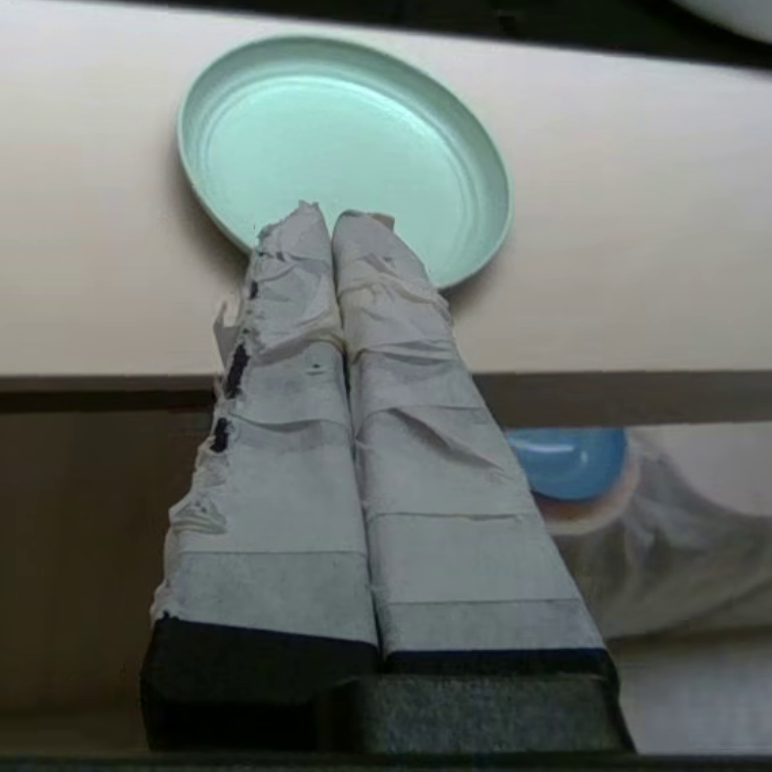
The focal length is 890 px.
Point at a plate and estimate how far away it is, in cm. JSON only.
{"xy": [337, 121], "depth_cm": 54.0}
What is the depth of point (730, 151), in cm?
62.3
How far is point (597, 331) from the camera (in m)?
0.50
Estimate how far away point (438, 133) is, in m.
0.55
